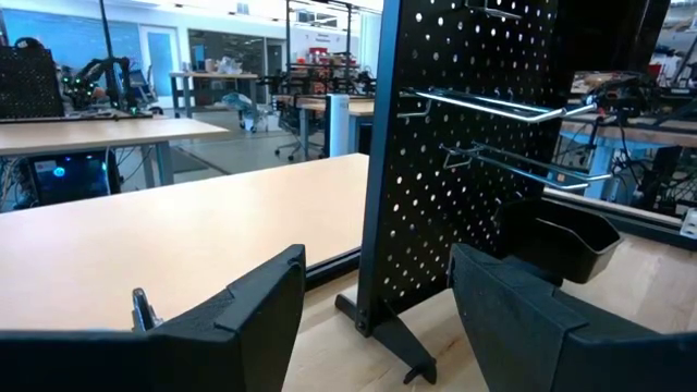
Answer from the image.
Q1. Relative to the hand, does the peg board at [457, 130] fall on the left or right?
A: left B: right
A1. B: right

Q2. Quick one: lateral offset from the jaws to the black box holder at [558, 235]?
A: 0.209 meters right B: 0.209 meters left
A2. A: 0.209 meters right

Q3. What's the z-distance of the black box holder from the camera?
A: 0.372 meters B: 1.627 meters C: 0.778 meters
A3. A: 0.372 meters

Q4. I'd like the distance from the camera to the peg board.
A: 0.174 meters B: 0.331 meters
A4. B: 0.331 meters

